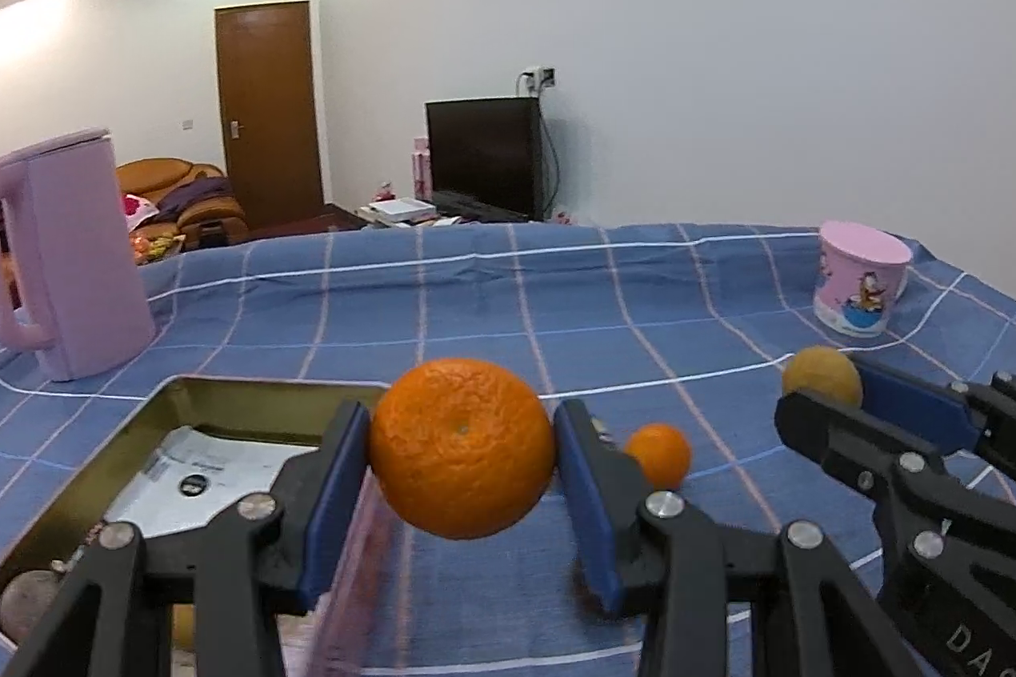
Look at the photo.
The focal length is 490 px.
From the camera's perspective, is 'to the right of the small orange fruit at [463, 439]' a wrong description of where the small yellow fruit at [823, 370] is? Answer: No.
After turning the image a quarter turn clockwise, would the small yellow fruit at [823, 370] sit above or below the small orange fruit at [463, 439]? Answer: Below.
